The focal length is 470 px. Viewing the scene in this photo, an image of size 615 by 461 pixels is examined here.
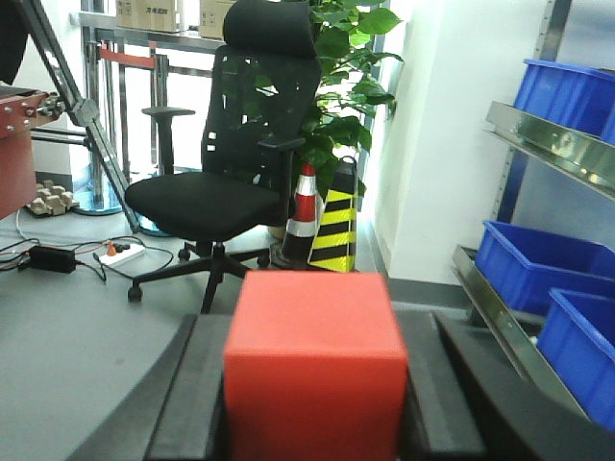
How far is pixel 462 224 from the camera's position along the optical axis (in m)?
1.923

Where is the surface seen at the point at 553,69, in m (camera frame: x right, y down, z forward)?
(0.690, -0.406, 1.341)

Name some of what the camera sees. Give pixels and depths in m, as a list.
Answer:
- magnetic block [316, 369]: 0.079 m

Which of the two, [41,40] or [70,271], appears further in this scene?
[70,271]

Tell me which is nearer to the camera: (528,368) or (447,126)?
(528,368)

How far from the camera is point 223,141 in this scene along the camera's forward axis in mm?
2010

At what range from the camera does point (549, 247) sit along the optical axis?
1615mm

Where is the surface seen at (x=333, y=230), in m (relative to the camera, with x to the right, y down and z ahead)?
(0.114, 0.069, 2.005)

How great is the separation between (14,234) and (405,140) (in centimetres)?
191.8

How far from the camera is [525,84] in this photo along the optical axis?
58.86 inches

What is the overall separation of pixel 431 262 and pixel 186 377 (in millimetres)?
2000

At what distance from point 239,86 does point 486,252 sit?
116.4 centimetres

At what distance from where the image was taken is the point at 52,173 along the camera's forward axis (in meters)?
2.826

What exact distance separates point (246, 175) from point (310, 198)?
352mm

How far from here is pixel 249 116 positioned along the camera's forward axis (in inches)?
78.73

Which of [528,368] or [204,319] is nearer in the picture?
[204,319]

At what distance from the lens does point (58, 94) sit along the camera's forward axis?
1.673 metres

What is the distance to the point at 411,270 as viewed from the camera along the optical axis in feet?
6.661
